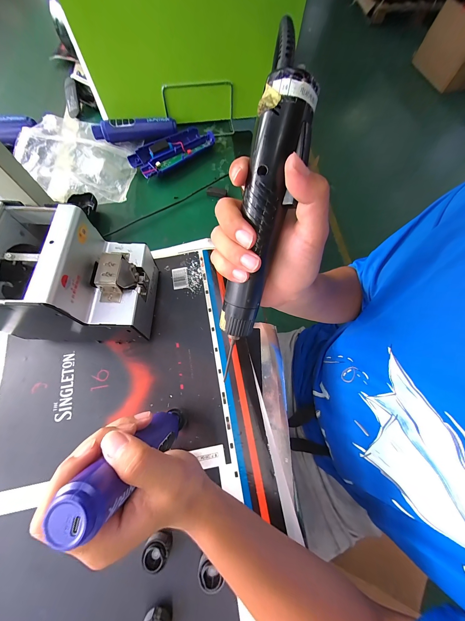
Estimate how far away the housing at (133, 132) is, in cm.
49.0
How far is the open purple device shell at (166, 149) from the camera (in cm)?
49.3
